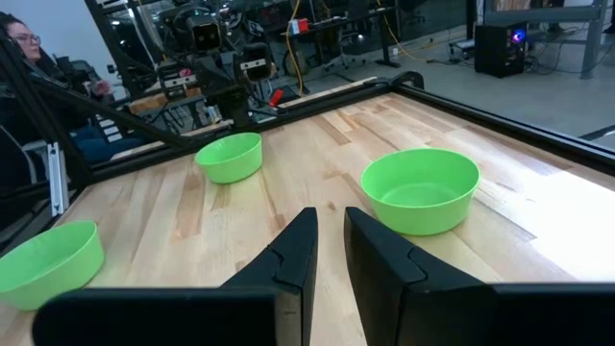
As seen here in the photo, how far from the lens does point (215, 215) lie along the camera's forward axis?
443mm

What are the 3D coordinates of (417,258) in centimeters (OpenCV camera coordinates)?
(2.5, 2.0, 7.0)

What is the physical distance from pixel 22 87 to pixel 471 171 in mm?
748

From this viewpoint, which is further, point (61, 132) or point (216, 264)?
point (61, 132)

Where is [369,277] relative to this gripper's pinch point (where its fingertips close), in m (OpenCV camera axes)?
(0.006, 0.009, -0.029)

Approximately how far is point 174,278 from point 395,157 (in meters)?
0.29

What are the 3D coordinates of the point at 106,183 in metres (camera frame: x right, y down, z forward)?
(-0.425, 0.027, 0.659)

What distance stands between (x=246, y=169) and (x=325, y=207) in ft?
0.57

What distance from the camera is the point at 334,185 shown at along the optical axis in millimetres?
442

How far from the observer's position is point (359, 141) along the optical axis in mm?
547

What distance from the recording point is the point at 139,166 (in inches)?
26.91

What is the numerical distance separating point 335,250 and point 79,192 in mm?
598

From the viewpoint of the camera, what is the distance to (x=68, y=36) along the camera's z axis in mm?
2200

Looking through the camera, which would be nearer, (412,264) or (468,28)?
(412,264)

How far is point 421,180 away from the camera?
1.259 ft

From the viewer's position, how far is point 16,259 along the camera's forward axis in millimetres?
384

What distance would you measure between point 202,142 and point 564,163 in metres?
0.63

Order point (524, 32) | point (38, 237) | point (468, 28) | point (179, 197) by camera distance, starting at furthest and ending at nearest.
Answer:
point (468, 28), point (524, 32), point (179, 197), point (38, 237)

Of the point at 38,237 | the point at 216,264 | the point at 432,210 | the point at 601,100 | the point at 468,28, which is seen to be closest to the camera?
the point at 432,210

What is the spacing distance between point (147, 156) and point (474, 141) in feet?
2.11

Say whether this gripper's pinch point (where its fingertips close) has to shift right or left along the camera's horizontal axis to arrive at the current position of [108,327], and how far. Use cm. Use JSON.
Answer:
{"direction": "left", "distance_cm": 3.2}

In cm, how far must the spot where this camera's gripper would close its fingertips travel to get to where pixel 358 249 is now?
2.1

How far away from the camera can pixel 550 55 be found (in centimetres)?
292.8

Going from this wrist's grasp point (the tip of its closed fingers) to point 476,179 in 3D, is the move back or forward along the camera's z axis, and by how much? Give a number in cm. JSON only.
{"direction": "forward", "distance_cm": 19.8}

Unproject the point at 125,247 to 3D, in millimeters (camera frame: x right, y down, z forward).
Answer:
(-247, 105, 424)

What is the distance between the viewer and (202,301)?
0.03 m

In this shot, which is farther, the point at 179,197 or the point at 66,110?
the point at 66,110
